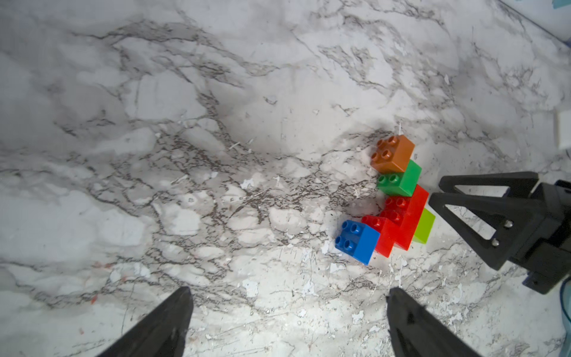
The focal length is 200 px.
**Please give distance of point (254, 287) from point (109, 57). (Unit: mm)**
215mm

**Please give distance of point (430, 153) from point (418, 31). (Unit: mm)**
149mm

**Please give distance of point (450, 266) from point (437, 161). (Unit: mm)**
131mm

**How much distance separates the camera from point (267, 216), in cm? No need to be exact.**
19cm

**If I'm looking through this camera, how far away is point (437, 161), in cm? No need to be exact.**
26cm

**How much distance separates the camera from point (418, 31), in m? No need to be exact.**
0.26m

